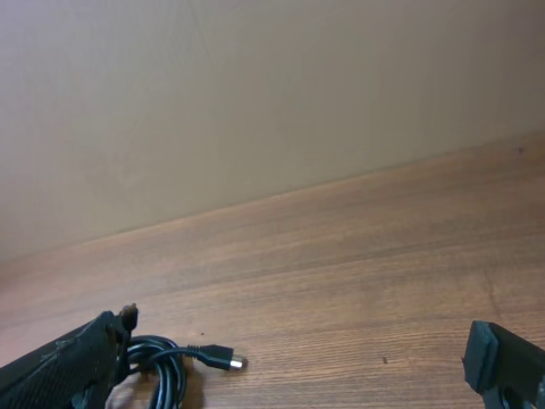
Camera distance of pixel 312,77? 55.7 centimetres
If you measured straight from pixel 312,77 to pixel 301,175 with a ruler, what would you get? 16.4 centimetres
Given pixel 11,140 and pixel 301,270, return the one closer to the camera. pixel 301,270
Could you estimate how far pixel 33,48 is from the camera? 62.2 centimetres
